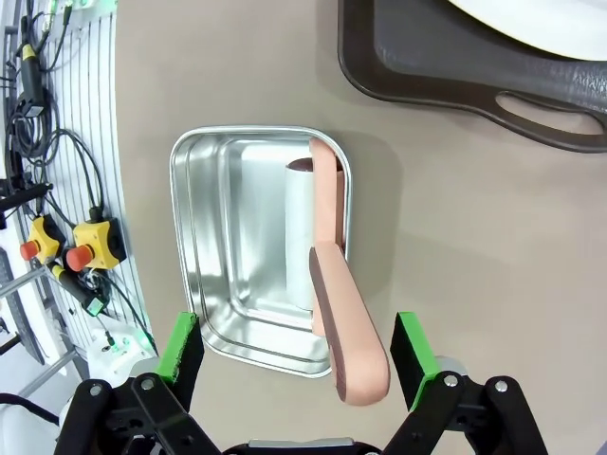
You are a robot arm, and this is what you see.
**How far back from the lens is the pan located at (205, 190), in mm? Just the number.**
264

**Depth of the roller handle located at (337, 303) from the viewer, in mm? Just the number.**
141

**Camera-to-spot at (253, 116) range, in mm? Just the number.**
254

**How far is the spot at (207, 268) from me, looking through this camera, in mm? Just the number.**
278

